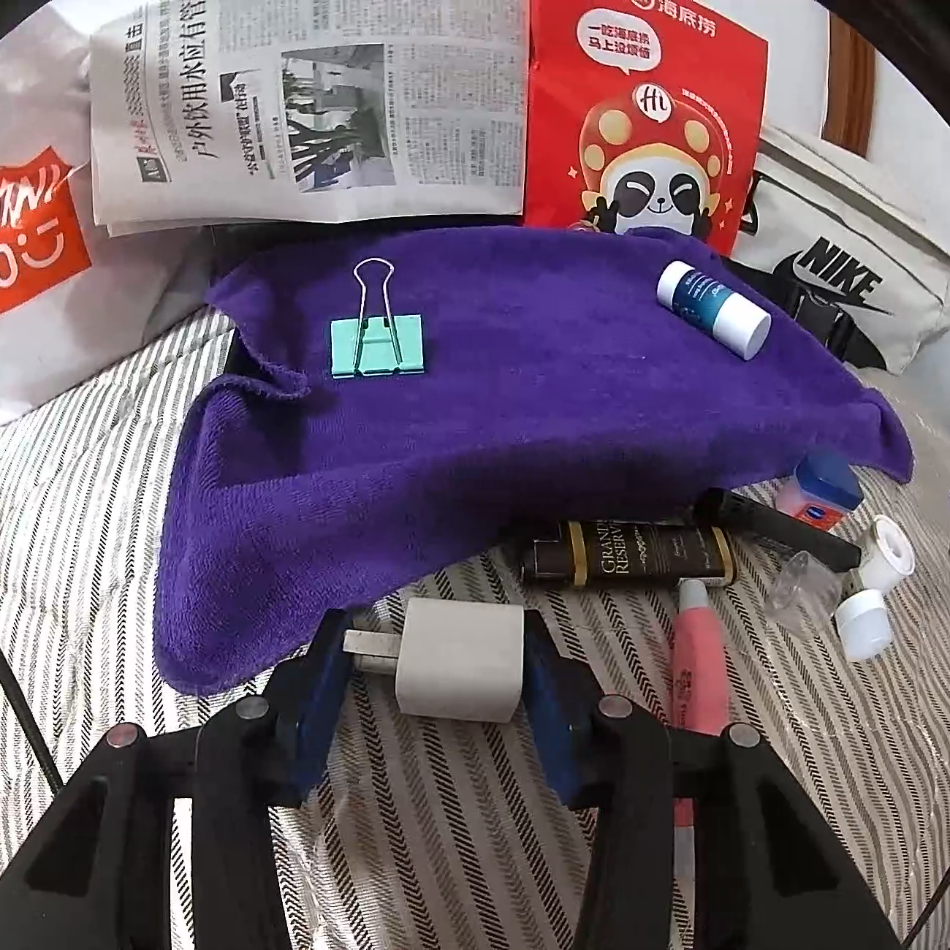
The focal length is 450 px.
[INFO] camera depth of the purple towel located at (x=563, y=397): 18.4 cm
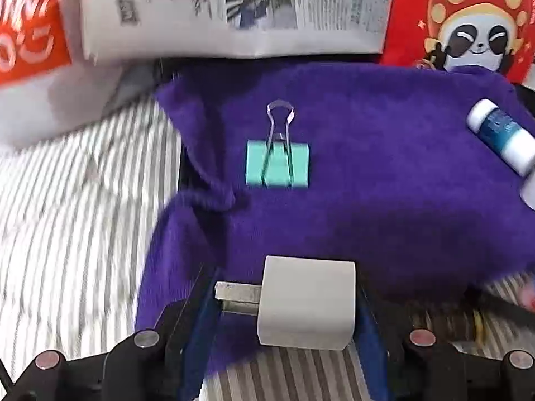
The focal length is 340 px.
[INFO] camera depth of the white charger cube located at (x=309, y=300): 9.5 cm
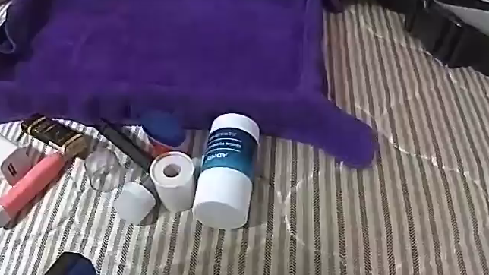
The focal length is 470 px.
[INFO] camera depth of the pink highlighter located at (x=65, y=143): 32.0 cm
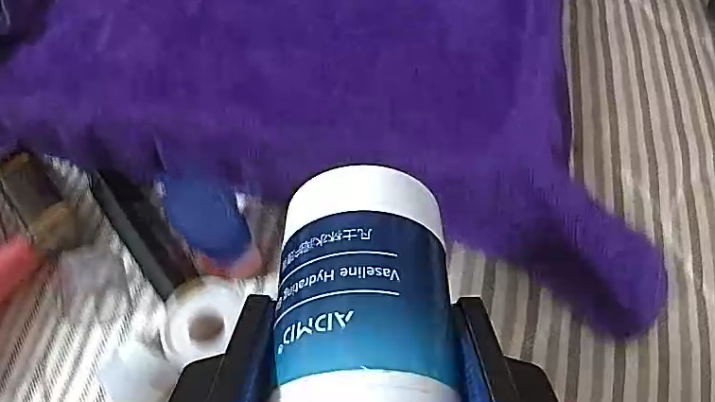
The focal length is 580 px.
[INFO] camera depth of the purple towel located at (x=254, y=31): 28.1 cm
